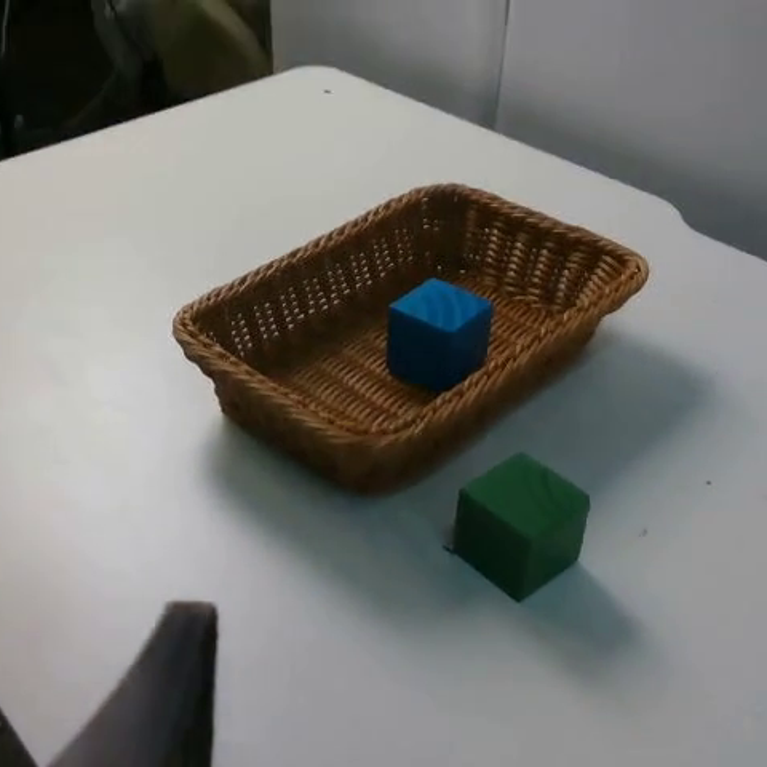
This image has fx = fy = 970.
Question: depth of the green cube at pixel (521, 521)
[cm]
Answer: Maybe 50cm.

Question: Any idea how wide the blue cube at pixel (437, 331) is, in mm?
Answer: 69mm wide.

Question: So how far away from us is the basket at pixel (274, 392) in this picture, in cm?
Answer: Close to 56cm.

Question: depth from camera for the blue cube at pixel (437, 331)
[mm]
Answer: It's roughly 616mm from the lens.

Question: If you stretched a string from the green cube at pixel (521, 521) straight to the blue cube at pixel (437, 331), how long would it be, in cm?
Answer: The distance is about 16cm.

